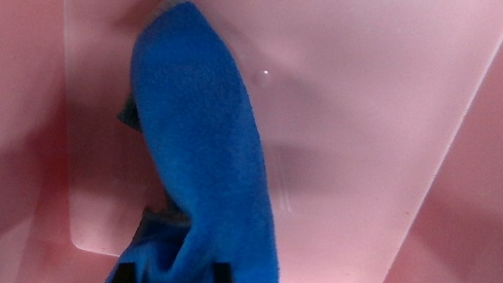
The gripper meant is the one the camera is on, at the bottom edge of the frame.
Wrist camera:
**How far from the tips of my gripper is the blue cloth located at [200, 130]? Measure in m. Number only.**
0.064

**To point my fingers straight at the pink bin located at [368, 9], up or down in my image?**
up

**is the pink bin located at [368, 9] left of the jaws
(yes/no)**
no

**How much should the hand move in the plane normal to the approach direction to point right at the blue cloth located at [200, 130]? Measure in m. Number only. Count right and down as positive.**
0.011, -0.062

